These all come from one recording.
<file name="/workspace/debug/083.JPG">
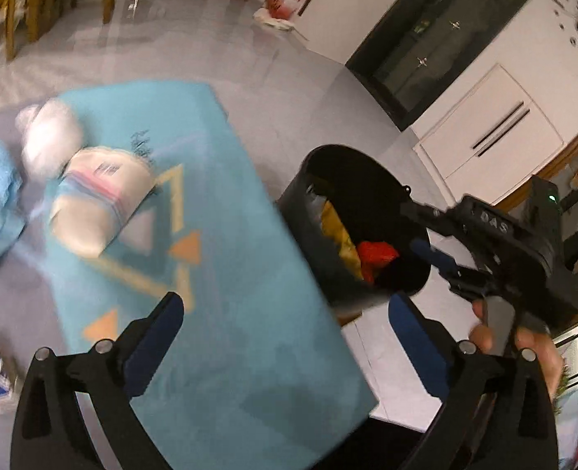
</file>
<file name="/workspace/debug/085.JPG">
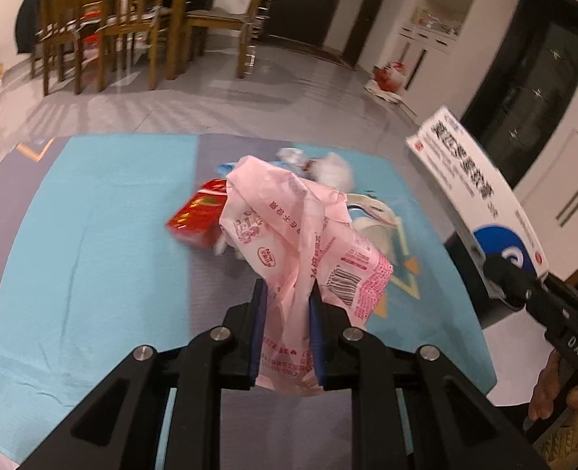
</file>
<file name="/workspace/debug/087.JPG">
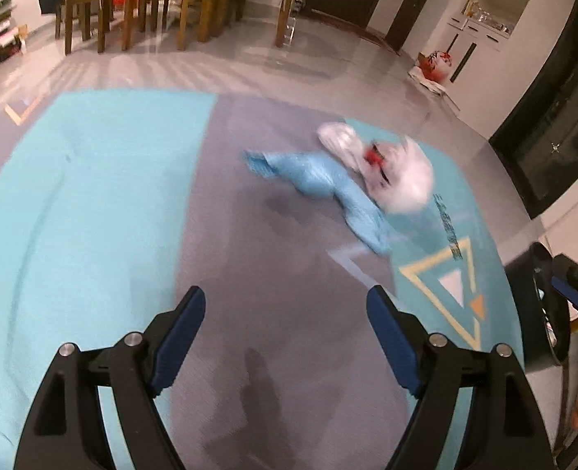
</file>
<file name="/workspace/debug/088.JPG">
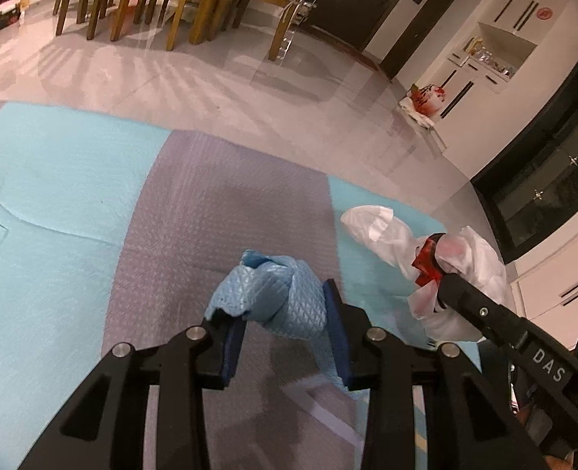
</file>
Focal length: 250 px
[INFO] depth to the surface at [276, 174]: 22.2 cm
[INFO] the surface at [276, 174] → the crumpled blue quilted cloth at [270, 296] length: 14.9 cm
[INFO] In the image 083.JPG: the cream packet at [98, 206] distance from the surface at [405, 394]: 84.3 cm
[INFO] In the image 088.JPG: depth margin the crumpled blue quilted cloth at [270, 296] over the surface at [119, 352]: 3.2 cm
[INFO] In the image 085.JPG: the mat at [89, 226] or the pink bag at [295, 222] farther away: The mat
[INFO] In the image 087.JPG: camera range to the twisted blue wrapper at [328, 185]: 17.9 cm
